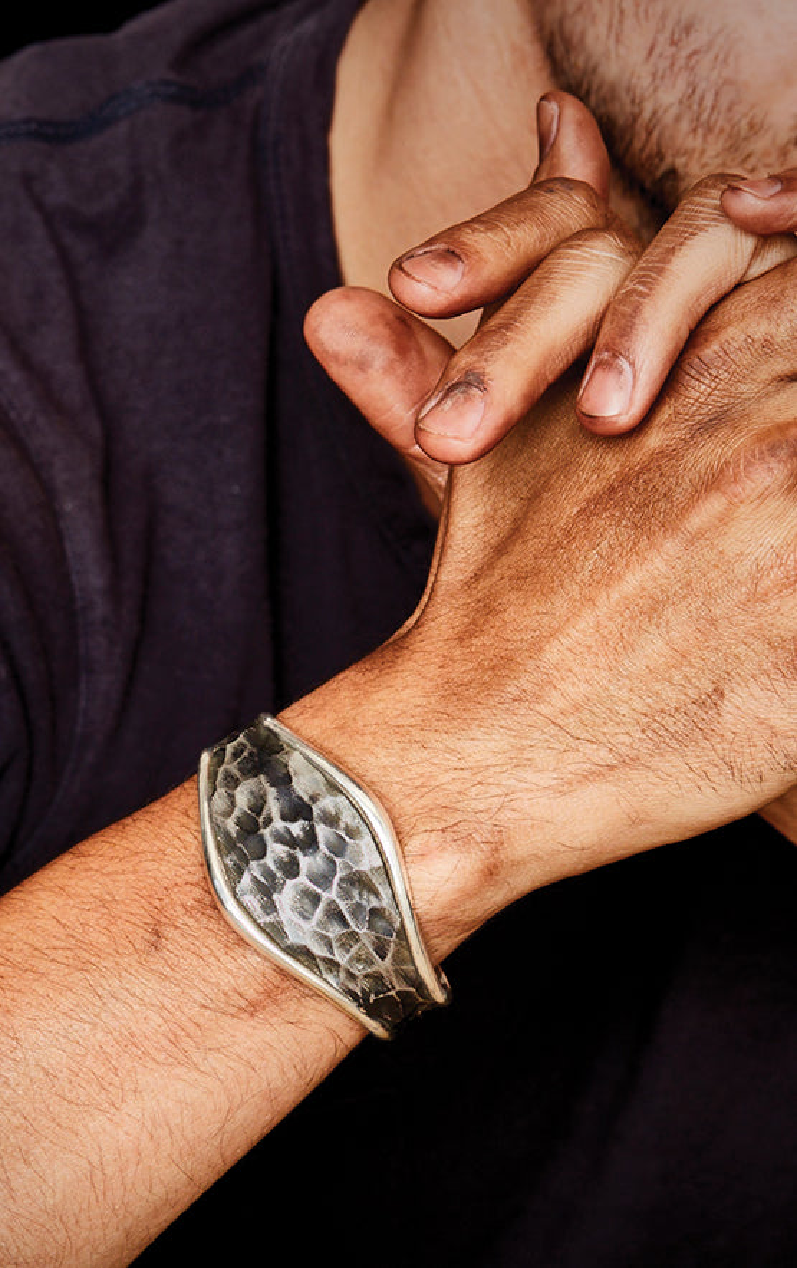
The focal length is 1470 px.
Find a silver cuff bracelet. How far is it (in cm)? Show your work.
Pixel: (315, 875)
Edges: (226, 740), (407, 1018)
Size in pixels = √((407 − 226)² + (1018 − 740)²) = 332 px
True size ≈ 6.2 cm
Distance = focal length × true size ÷ size in pixels = 1470 × 6.2 ÷ 332 = 27.5 cm
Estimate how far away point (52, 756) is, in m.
0.39
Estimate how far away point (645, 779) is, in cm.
28.8
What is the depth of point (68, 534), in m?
0.38
